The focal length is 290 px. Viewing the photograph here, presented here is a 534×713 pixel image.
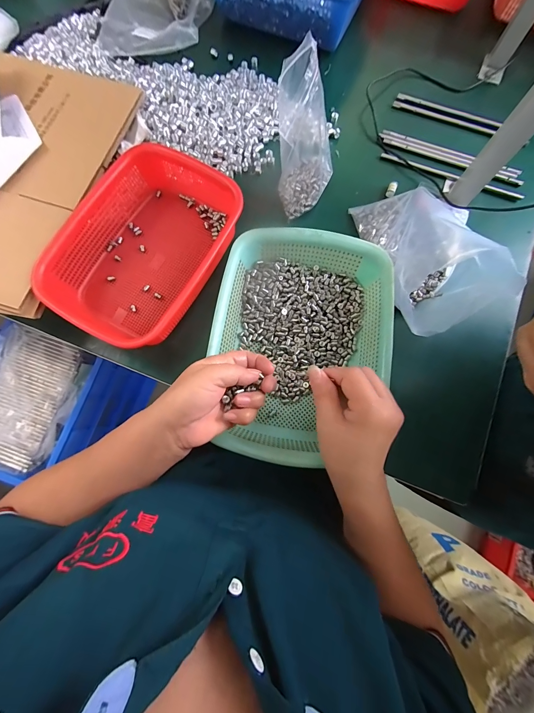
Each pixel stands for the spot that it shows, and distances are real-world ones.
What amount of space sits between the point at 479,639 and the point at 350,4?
3.854 feet

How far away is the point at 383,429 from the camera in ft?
0.806

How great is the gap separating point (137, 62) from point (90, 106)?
0.575 ft

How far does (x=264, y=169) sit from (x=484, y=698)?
38.38 inches

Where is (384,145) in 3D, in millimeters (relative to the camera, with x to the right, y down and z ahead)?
(210, -374, 511)

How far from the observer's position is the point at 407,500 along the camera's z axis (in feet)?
3.874

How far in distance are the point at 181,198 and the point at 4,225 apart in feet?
0.851

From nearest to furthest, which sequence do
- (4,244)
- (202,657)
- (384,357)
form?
(202,657), (384,357), (4,244)

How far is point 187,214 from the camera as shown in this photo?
478mm

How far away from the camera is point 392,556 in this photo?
0.923 feet

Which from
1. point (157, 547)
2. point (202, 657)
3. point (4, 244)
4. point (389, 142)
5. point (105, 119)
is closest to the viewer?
point (202, 657)

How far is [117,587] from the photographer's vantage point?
0.181m

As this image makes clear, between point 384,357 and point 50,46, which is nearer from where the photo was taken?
point 384,357

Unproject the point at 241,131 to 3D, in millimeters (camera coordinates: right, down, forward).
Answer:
(-46, -397, 506)

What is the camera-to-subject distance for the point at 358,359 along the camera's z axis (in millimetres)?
415

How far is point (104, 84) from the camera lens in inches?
18.17

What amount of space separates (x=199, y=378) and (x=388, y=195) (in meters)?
0.450

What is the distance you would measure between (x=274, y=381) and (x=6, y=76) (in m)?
0.690

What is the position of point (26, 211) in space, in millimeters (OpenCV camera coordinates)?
(-360, -216, 430)

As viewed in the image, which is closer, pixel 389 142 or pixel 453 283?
pixel 453 283

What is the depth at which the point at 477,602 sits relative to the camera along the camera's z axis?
609mm

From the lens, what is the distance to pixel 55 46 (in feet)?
1.790

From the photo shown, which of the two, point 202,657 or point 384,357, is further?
point 384,357
